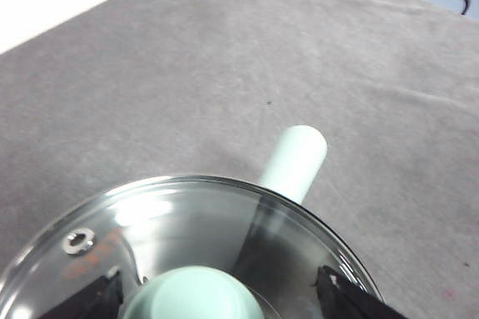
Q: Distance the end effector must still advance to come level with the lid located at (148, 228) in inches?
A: ~1.7 inches
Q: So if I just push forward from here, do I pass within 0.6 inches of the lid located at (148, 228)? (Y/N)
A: N
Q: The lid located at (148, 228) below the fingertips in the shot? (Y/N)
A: N
